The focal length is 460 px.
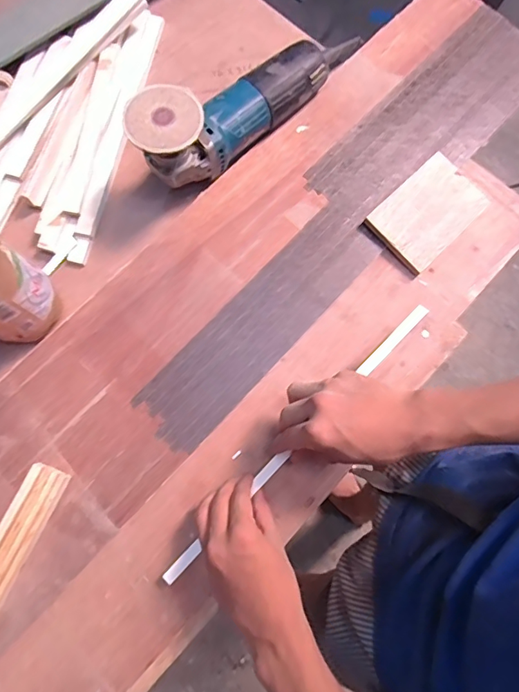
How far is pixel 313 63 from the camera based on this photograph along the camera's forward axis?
54.5cm

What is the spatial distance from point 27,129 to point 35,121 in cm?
1.4

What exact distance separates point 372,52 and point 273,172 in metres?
0.223

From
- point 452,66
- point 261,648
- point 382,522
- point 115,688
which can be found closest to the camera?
point 261,648

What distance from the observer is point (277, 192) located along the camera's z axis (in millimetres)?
553

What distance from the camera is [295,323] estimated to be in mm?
526

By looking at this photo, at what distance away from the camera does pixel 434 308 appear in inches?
20.94

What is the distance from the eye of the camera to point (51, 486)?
1.516ft

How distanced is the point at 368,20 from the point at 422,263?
1657mm

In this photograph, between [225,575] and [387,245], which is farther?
[387,245]

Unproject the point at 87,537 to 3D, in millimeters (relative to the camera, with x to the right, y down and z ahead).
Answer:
(-175, 194, 469)

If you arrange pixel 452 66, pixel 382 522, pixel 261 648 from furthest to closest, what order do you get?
pixel 452 66 > pixel 382 522 > pixel 261 648

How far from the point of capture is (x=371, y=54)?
605 mm

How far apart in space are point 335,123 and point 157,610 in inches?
22.95

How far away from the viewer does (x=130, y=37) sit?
60.4 centimetres

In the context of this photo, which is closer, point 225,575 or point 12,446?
point 225,575

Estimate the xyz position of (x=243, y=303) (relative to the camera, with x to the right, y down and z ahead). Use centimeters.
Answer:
(-1.9, -4.8, 52.8)

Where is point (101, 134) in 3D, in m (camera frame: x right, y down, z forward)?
(-0.192, -0.257, 0.561)

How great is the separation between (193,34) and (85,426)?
529mm

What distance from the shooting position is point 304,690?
35.0 centimetres

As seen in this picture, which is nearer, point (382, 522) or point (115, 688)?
point (115, 688)

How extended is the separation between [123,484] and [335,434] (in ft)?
0.770

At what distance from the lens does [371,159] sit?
1.867ft
